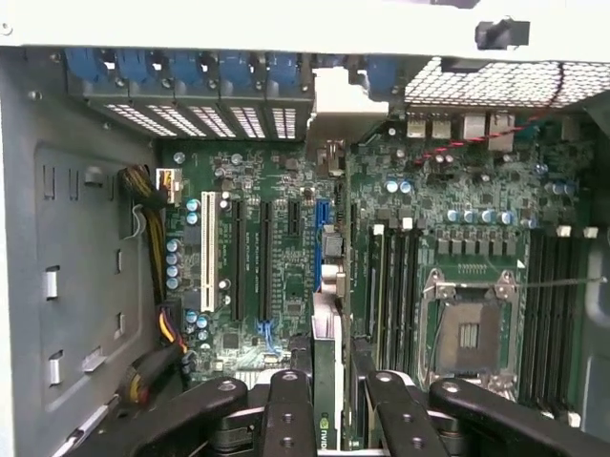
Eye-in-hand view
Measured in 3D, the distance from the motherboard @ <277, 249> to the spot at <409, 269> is 99 millimeters.
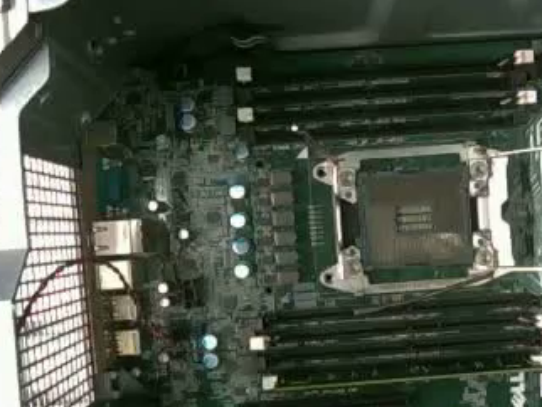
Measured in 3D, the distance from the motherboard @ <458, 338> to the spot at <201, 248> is 144 millimeters.
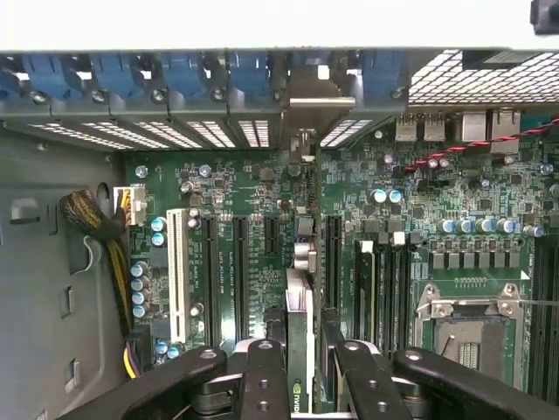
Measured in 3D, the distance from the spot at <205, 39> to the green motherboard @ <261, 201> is 155 millimeters.
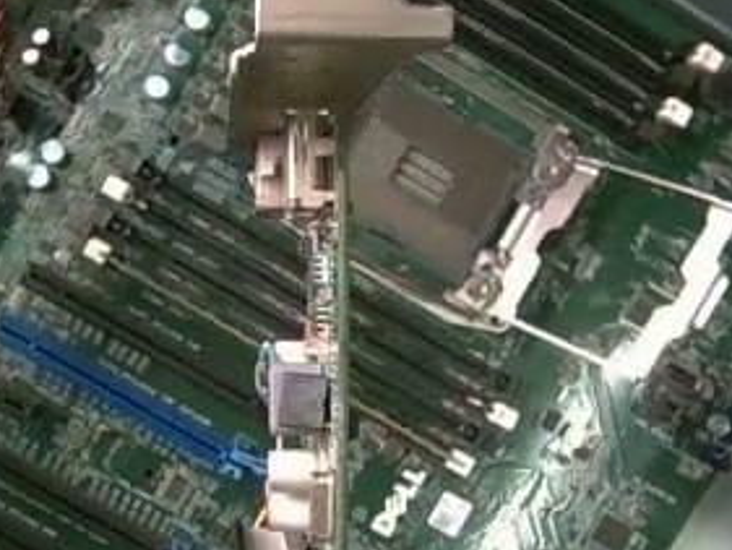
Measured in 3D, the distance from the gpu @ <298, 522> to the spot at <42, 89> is 234 millimeters.
